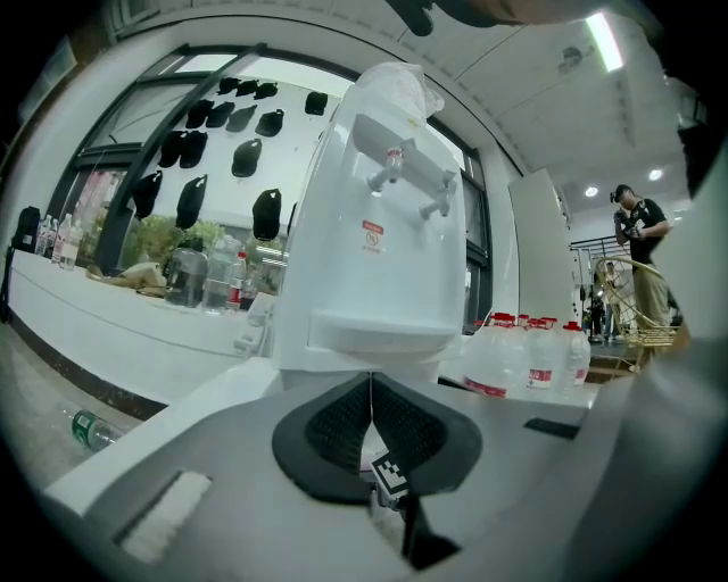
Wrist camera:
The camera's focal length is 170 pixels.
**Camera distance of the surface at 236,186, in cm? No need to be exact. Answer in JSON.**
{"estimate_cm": 65}

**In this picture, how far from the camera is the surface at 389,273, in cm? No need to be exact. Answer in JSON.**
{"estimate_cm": 24}

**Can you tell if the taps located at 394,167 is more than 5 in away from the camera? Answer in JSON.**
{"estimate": true}

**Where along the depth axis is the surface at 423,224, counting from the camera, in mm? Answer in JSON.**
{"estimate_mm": 284}

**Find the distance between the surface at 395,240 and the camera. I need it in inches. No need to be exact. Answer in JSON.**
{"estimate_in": 10}

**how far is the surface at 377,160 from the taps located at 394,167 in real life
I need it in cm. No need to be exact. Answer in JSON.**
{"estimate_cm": 7}

